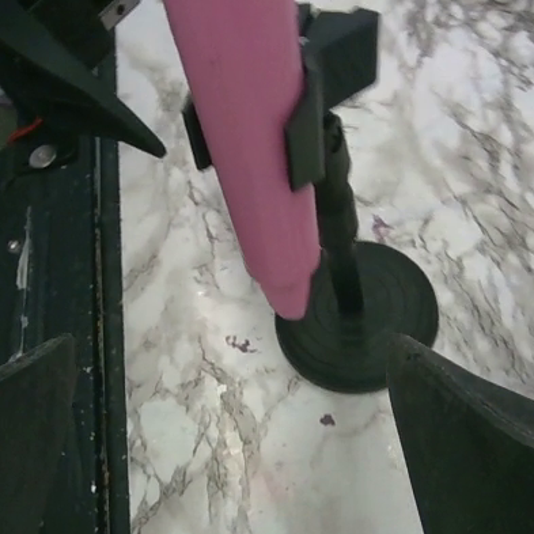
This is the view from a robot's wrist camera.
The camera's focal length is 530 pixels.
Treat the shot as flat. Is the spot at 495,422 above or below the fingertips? In the shot, the spot at 495,422 is below the fingertips.
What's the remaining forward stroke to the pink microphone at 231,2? I'd say 4.7 cm.
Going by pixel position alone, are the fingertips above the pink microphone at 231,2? No.
